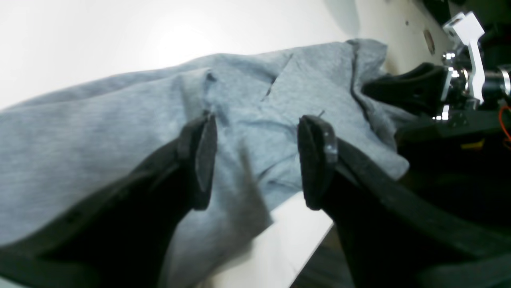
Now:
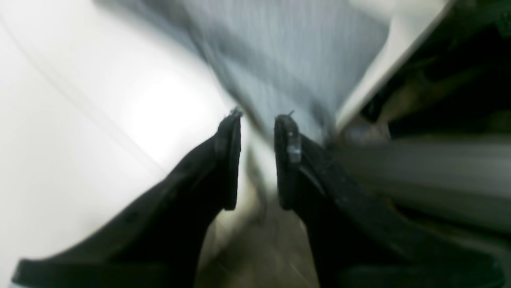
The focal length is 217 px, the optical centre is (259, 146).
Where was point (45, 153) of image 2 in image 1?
out of view
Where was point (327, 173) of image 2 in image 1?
on the gripper
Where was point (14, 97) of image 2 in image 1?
out of view
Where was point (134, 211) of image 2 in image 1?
on the gripper
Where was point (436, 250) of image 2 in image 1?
on the gripper
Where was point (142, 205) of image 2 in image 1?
on the gripper
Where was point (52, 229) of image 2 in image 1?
out of view
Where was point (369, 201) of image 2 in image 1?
on the gripper
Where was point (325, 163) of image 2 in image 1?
on the gripper
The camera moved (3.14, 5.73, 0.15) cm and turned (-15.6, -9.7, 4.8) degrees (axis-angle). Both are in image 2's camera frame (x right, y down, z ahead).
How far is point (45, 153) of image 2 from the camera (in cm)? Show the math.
In image 1: out of view, so can't triangulate
Depth ≈ 16.1 cm
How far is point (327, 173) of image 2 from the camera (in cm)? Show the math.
In image 1: it moves with the camera, so can't triangulate
Depth ≈ 7.5 cm
